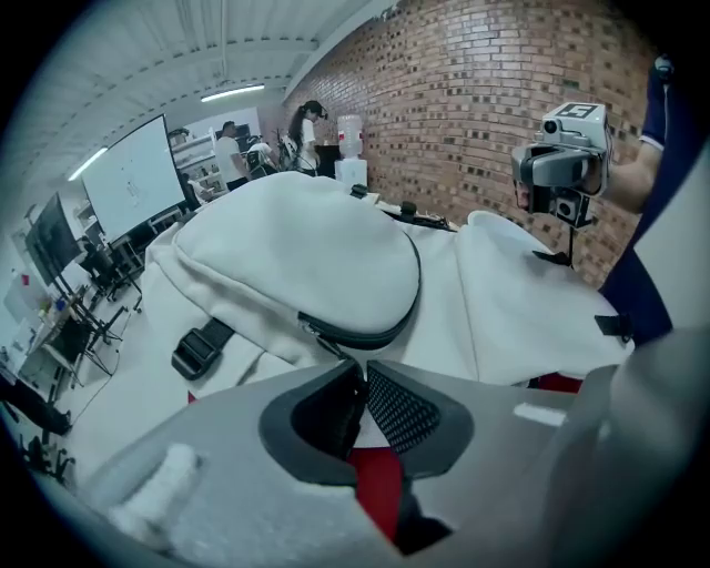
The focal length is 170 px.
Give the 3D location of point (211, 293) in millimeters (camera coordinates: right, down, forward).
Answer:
(-140, 15, 131)

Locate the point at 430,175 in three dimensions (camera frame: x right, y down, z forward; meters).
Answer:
(0.606, -0.842, 1.178)

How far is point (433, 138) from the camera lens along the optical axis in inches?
38.92

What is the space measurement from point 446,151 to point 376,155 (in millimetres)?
819

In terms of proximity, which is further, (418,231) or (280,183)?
(418,231)

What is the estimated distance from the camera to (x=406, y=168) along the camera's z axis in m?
1.330

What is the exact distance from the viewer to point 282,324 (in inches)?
5.42

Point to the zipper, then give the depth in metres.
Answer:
(377,338), 0.143 metres

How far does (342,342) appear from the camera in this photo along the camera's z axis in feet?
0.446

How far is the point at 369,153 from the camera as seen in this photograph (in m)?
1.594

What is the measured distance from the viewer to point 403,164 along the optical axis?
52.79 inches

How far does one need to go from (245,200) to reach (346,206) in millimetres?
136

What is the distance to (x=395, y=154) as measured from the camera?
1.348 meters

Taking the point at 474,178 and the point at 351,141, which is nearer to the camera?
the point at 474,178

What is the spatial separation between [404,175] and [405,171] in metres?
0.045

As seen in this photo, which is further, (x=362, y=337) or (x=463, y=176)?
(x=463, y=176)

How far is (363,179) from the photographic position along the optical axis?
1666mm

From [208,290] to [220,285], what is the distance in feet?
0.054
